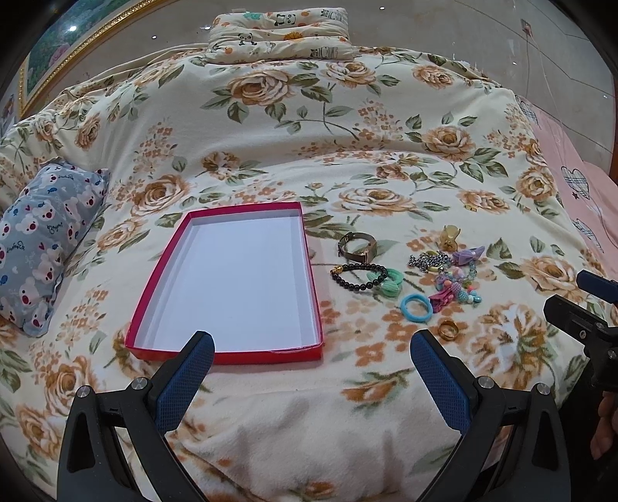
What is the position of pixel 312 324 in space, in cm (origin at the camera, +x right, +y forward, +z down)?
(0.0, 24.9, 6.4)

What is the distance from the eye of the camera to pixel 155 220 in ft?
1.57

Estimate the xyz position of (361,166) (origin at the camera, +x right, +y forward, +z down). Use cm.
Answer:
(12.0, 54.5, -24.3)

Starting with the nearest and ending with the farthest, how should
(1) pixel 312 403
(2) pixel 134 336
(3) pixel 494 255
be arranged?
(1) pixel 312 403, (2) pixel 134 336, (3) pixel 494 255

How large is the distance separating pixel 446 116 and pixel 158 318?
889 millimetres

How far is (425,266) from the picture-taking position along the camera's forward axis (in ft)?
0.99

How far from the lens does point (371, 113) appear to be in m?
0.57

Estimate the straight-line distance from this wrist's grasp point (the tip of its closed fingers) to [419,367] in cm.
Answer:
6.2

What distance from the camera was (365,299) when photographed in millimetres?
266

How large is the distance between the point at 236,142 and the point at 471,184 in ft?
2.09

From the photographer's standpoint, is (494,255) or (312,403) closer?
(312,403)

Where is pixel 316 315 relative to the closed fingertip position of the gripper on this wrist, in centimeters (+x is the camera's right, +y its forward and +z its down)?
(0.4, 10.9, 1.8)

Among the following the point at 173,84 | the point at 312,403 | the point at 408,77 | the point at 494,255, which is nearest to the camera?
the point at 312,403

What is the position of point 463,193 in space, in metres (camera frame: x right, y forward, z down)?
(0.353, 0.460, -0.166)

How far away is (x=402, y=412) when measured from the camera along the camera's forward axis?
0.15 meters

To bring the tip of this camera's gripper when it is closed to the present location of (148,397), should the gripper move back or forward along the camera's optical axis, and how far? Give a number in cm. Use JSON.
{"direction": "back", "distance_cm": 7.4}

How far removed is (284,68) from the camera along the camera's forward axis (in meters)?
0.49

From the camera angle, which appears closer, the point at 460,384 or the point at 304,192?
the point at 460,384

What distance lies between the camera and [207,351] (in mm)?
99

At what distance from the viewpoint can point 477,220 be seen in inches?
14.84

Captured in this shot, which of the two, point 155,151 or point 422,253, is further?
point 155,151

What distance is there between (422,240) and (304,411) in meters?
0.30

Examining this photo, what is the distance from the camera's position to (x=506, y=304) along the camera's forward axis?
0.22 m

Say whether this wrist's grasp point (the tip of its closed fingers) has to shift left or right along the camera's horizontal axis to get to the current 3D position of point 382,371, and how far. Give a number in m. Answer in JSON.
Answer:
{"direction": "right", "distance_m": 0.062}

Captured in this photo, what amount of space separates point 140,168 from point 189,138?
0.17m

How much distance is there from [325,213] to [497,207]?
0.41 m

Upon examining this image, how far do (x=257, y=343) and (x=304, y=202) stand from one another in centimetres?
30.7
